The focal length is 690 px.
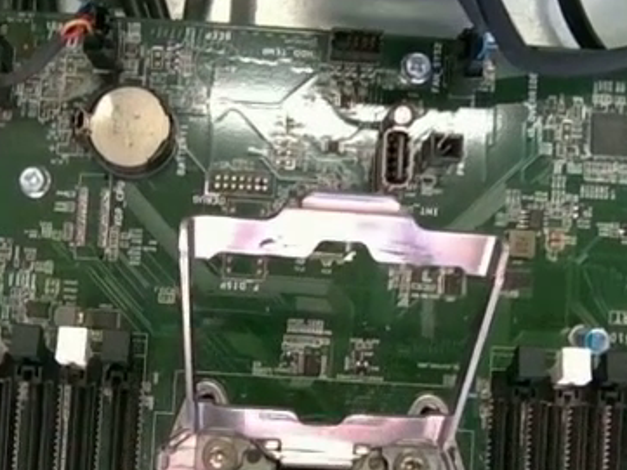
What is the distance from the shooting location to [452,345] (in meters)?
0.173

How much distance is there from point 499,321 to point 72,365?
0.342 feet

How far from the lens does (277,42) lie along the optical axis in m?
0.181

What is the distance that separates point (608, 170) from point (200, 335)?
0.113m

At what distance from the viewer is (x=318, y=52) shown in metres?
0.182

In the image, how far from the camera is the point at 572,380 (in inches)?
6.16

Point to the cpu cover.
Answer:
(341,238)

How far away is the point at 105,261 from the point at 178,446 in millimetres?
50

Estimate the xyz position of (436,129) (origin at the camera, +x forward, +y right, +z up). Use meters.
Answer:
(0.181, 0.031, 0.027)

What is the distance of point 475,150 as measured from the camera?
0.594 feet

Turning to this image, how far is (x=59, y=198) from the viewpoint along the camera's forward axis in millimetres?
172

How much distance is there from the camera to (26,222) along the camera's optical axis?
0.560ft

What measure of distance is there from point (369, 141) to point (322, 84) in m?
0.019

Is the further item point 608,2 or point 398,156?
point 608,2

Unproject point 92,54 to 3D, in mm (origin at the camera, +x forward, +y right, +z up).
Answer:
(169, -53, 43)

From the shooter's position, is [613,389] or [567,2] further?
[567,2]

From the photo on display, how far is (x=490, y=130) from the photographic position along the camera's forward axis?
18.2 centimetres
